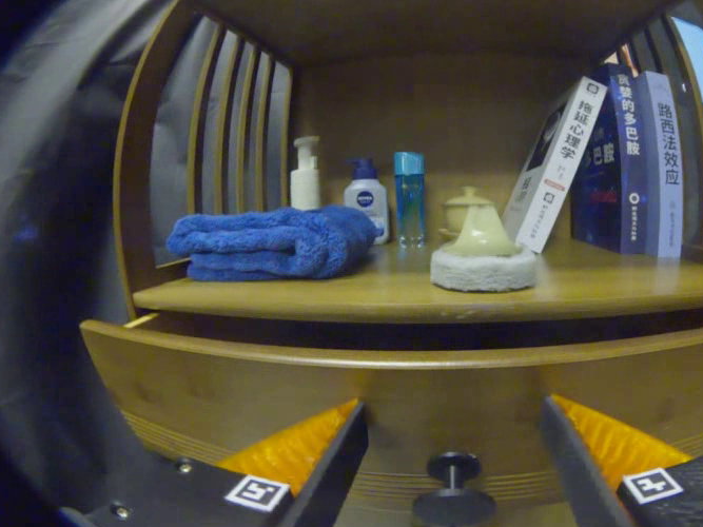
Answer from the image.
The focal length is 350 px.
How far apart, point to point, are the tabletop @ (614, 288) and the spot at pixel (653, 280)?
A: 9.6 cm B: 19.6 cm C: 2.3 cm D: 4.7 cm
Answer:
D
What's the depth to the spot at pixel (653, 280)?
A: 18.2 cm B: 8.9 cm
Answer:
A
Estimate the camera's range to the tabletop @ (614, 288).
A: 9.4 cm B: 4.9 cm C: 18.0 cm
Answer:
C
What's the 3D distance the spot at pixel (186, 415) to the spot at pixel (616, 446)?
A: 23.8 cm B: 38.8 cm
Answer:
A
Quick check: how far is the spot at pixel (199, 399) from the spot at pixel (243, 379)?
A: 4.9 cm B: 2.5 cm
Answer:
A
